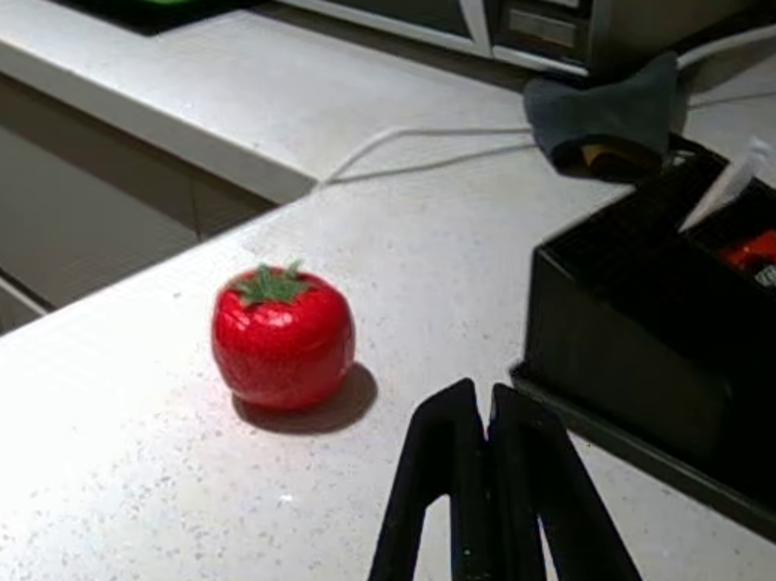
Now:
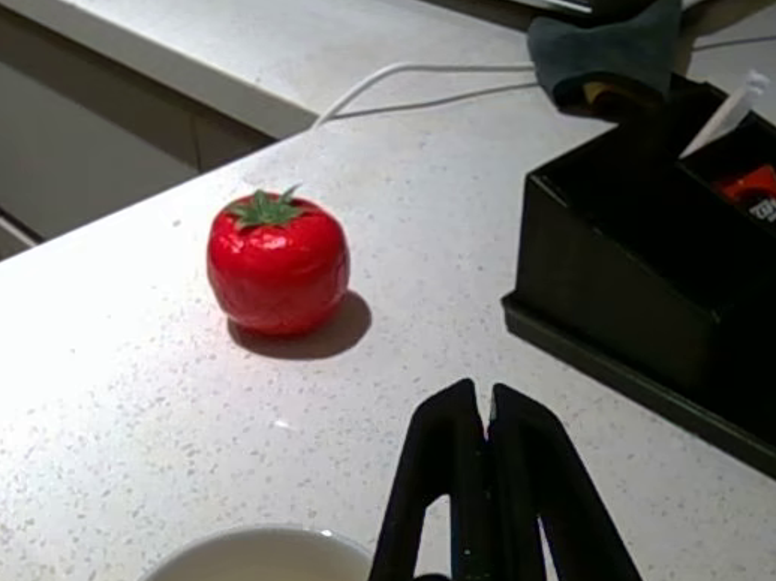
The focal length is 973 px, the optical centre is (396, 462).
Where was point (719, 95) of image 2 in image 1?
[720, 161]
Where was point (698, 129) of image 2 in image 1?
[701, 196]
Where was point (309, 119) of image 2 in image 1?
[308, 183]
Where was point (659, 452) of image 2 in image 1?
[675, 527]
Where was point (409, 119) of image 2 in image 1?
[409, 182]
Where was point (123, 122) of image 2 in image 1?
[121, 184]
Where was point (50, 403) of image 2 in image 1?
[53, 485]
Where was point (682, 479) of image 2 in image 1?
[699, 555]
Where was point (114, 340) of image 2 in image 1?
[118, 417]
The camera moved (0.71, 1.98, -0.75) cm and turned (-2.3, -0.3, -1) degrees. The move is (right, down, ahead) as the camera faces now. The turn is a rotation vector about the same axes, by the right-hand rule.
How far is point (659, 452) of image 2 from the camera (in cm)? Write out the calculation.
Match in image 1: (675, 527)
Lens distortion: small
Without the rotation = (675, 527) rotated by (2.3, 0.3, 1) degrees = (679, 493)
Disparity in y = 493 - 452 = 41 px
Pixels from centre = 493 - 462 = 31 px
Depth = (focal length * move down - pixels from centre * move ahead) / disparity = (973 * 1.98 - 31 * (-0.75)) / 41 = (1926.54 - (-23.25)) / 41 = 1949.79 / 41 = 47.6 cm
